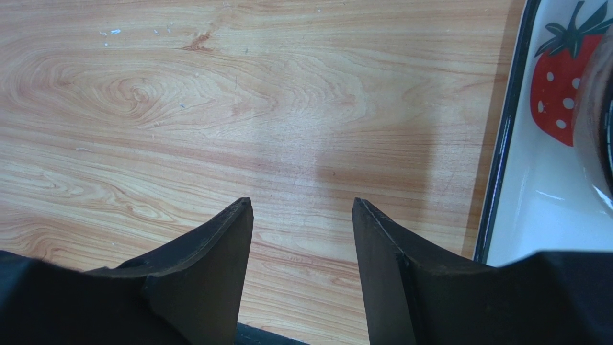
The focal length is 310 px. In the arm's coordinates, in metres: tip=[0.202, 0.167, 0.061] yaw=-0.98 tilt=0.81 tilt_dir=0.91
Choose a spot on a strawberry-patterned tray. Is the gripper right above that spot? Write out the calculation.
Strawberry-patterned tray: pixel (546, 214)
Where the gripper would land: (327, 188)
Error right in the picture ≈ 0.117 m
Error up in the picture ≈ -0.006 m
Picture right, in the arm's axes = (cos(yaw), sin(yaw)) = (cos(-0.98), sin(-0.98)) = (0.557, -0.830)
Picture up, in the arm's axes = (-sin(yaw), cos(yaw)) = (0.830, 0.557)
Move = error right × picture right + error up × picture up = 0.117 × (0.557, -0.830) + (-0.006) × (0.830, 0.557) = (0.060, -0.100) m
New position = tip + move = (0.202, 0.167) + (0.060, -0.100) = (0.262, 0.067) m
Distance to move = √(0.060² + (-0.100)²) = 0.117 m
Lined up (within 0.02 m)? 0.117 ≥ 0.02, so no
